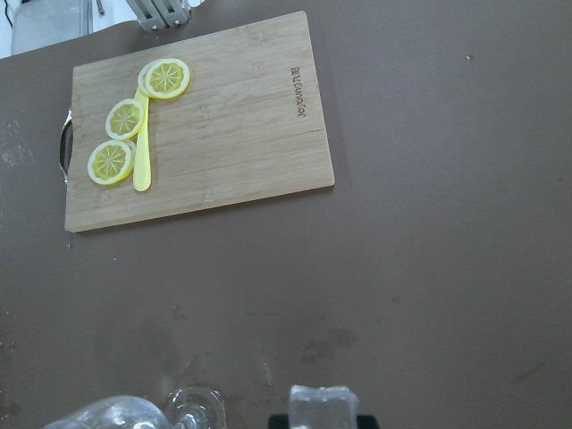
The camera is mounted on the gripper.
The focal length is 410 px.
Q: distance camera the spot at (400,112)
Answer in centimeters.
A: Maybe 47.6 centimeters.
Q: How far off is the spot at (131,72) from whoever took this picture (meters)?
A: The depth is 0.549 meters.
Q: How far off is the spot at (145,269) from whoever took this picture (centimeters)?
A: Depth: 48.0 centimeters.
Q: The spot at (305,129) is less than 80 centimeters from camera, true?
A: yes
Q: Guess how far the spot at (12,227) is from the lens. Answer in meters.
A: Around 0.535 meters.
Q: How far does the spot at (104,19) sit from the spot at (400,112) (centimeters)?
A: 59.3 centimeters or so.
